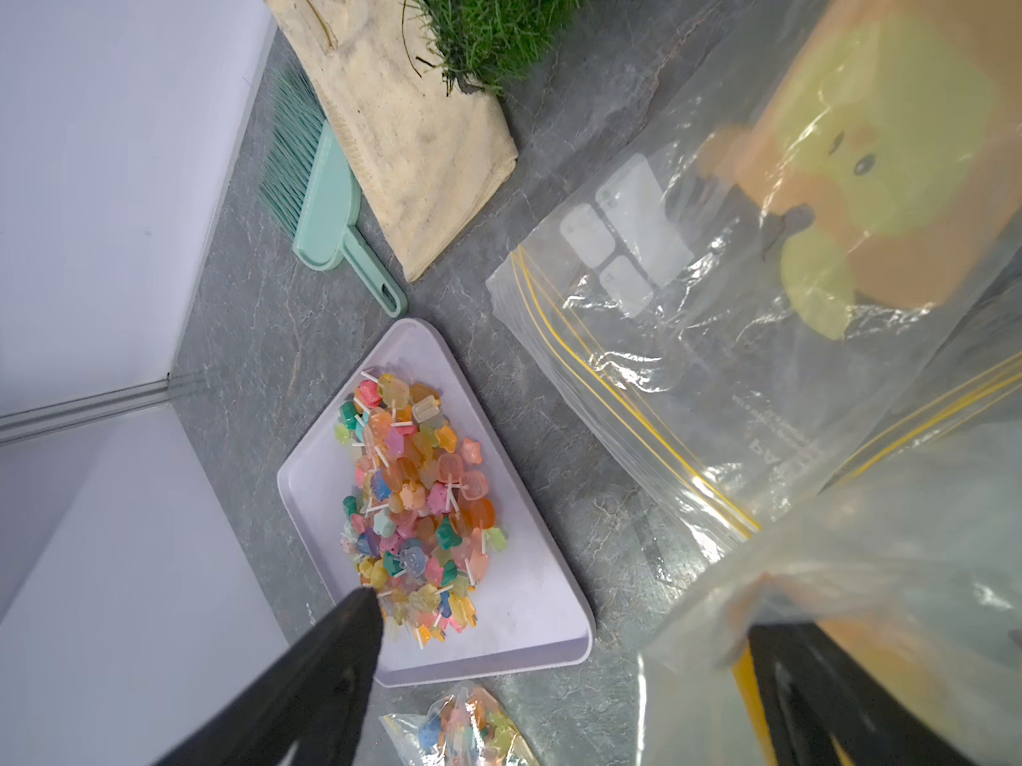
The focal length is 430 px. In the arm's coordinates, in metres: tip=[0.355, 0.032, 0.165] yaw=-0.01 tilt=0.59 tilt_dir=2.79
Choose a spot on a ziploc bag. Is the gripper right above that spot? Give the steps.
Ziploc bag: at (747, 283)
Going straight down, the gripper lands at: (721, 406)
Gap right in the image ≈ 0.005 m
Gap up in the image ≈ 0.059 m
Image right, in the arm's axes = (cos(yaw), sin(yaw)) = (cos(-0.01), sin(-0.01)) = (1.000, -0.010)
Image up, in the arm's axes = (-sin(yaw), cos(yaw)) = (0.010, 1.000)
Move = gap right · image right + gap up · image up = 0.005 · (1.000, -0.010) + 0.059 · (0.010, 1.000) = (0.006, 0.059) m
New position = tip + move = (0.355, 0.032) + (0.006, 0.059) = (0.361, 0.091) m
Length of the move = √(0.006² + 0.059²) = 0.059 m
Lined up (within 0.02 m)? 0.059 ≥ 0.02, so no
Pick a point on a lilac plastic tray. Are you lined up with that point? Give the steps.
Lilac plastic tray: at (534, 615)
Going straight down, the gripper lands at: (721, 406)
Gap right in the image ≈ -0.121 m
Gap up in the image ≈ -0.185 m
Image right, in the arm's axes = (cos(yaw), sin(yaw)) = (cos(-0.01), sin(-0.01)) = (1.000, -0.010)
Image up, in the arm's axes = (-sin(yaw), cos(yaw)) = (0.010, 1.000)
Move = gap right · image right + gap up · image up = -0.121 · (1.000, -0.010) + (-0.185) · (0.010, 1.000) = (-0.123, -0.184) m
New position = tip + move = (0.355, 0.032) + (-0.123, -0.184) = (0.232, -0.152) m
Length of the move = √((-0.123)² + (-0.184)²) = 0.221 m
Lined up (within 0.02 m)? 0.221 ≥ 0.02, so no
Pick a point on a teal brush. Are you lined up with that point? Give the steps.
Teal brush: at (308, 187)
Going straight down, the gripper lands at: (721, 406)
Gap right in the image ≈ -0.332 m
Gap up in the image ≈ 0.115 m
Image right, in the arm's axes = (cos(yaw), sin(yaw)) = (cos(-0.01), sin(-0.01)) = (1.000, -0.010)
Image up, in the arm's axes = (-sin(yaw), cos(yaw)) = (0.010, 1.000)
Move = gap right · image right + gap up · image up = -0.332 · (1.000, -0.010) + 0.115 · (0.010, 1.000) = (-0.331, 0.118) m
New position = tip + move = (0.355, 0.032) + (-0.331, 0.118) = (0.024, 0.150) m
Length of the move = √((-0.331)² + 0.118²) = 0.351 m
Lined up (within 0.02 m)? 0.351 ≥ 0.02, so no
